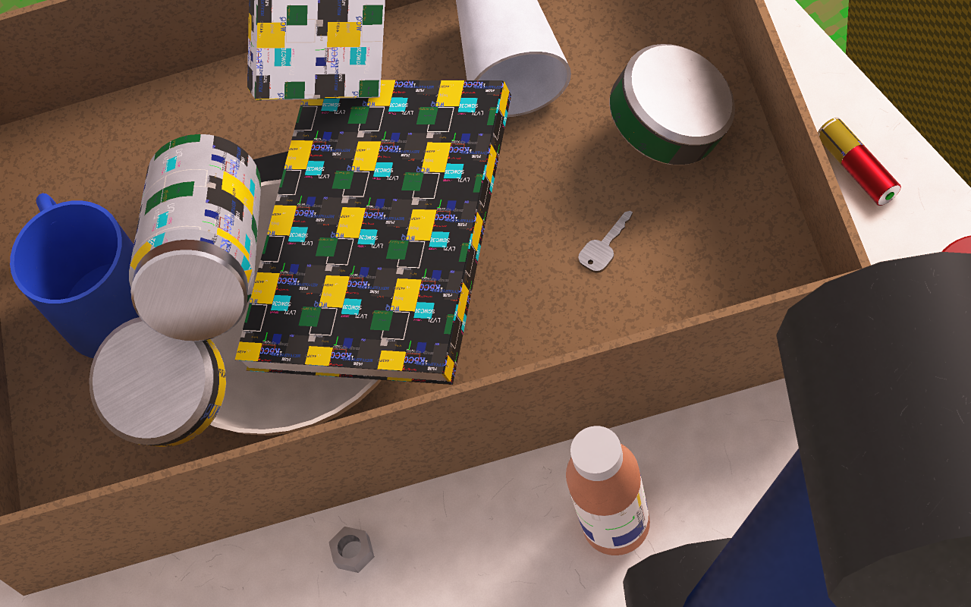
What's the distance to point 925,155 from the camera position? 1176 mm
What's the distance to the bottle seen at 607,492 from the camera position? 990 mm
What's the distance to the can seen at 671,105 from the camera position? 1145 mm
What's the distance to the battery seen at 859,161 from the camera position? 1159 mm
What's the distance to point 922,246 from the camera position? 1145 mm
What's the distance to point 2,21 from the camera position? 1215 mm
